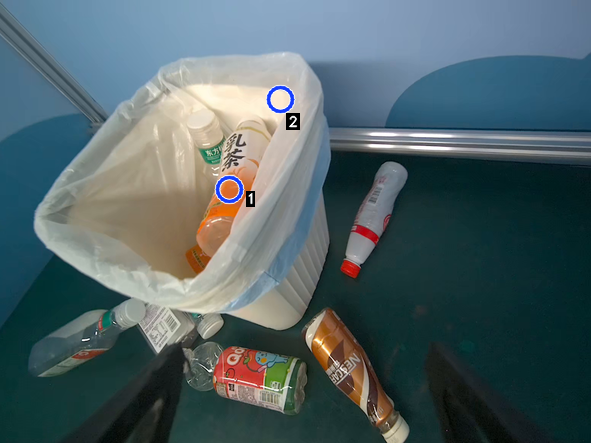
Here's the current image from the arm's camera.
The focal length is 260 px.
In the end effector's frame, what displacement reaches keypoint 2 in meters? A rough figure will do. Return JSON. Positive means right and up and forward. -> {"right_m": -0.02, "up_m": 0.06, "forward_m": 0.24}
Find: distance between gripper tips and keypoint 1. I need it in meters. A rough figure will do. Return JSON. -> {"value_m": 0.16}
